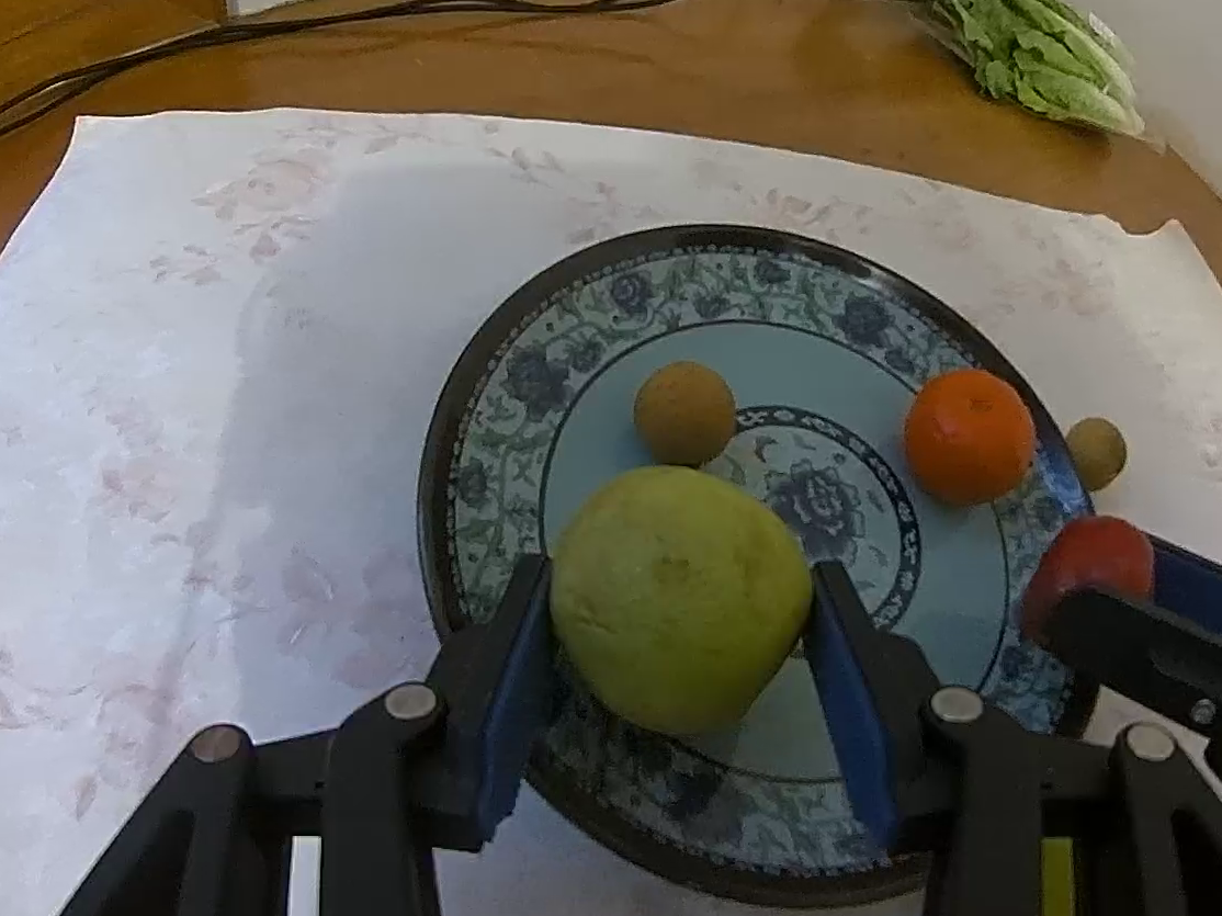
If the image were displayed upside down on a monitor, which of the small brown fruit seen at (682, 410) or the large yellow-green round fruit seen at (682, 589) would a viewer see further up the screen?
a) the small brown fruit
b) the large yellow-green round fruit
b
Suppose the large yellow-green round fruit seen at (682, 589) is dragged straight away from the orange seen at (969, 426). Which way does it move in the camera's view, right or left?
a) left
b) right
a
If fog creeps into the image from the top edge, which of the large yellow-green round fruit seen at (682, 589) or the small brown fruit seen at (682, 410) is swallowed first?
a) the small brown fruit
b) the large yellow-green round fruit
a
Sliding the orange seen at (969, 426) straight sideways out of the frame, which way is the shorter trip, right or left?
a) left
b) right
b
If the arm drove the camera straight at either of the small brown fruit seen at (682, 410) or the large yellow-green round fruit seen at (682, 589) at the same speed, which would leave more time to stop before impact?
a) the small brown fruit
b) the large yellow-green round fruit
a
